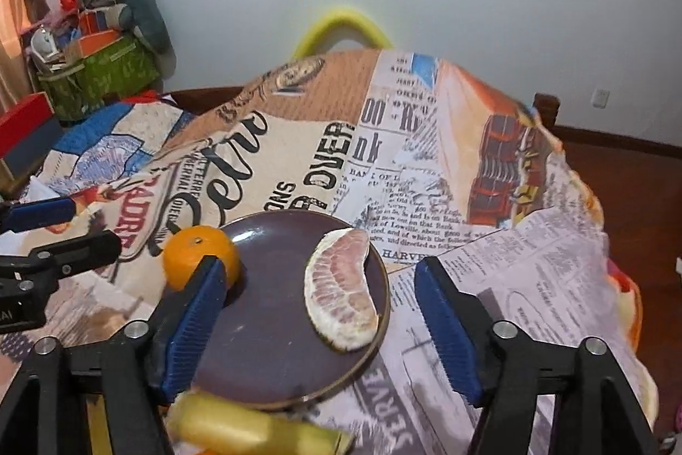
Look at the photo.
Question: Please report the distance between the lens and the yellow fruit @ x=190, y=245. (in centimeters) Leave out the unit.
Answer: 25.5

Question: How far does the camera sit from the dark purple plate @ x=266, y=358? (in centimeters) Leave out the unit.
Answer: 22.4

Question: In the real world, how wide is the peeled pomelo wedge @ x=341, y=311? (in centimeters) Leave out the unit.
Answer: 4.8

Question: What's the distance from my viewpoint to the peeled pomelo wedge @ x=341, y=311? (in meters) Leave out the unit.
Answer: 0.225

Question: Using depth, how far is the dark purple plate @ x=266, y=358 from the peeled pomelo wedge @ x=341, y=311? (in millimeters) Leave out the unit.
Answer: 68

